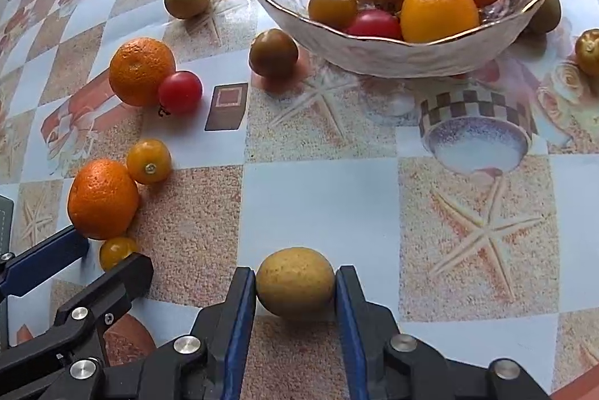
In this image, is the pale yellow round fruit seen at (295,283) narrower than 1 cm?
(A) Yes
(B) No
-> B
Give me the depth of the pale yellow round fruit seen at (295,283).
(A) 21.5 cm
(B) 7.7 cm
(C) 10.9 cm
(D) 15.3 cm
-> C
